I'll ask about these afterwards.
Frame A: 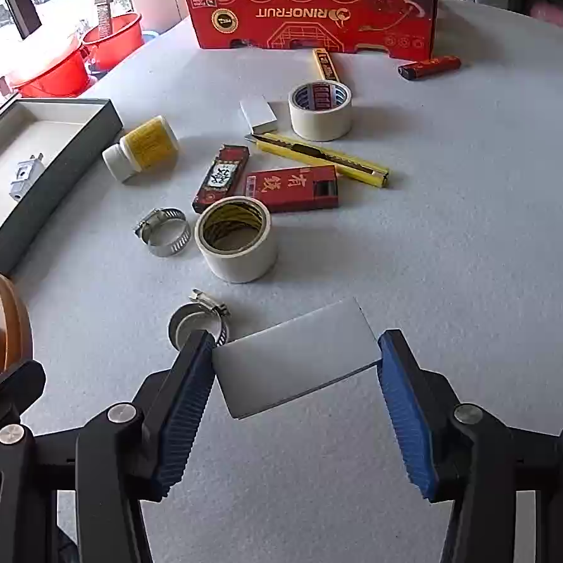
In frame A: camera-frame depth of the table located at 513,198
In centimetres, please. 26.3 centimetres.
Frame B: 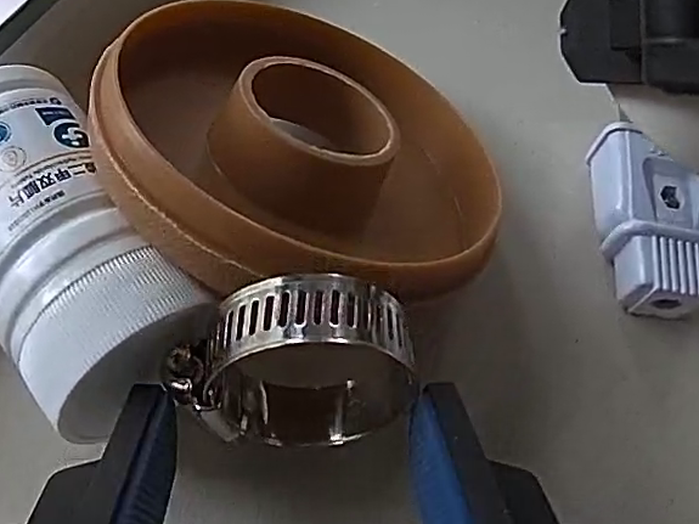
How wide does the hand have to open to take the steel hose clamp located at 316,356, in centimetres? 3.9 centimetres.
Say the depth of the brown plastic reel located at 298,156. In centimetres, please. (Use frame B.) 12.7 centimetres.
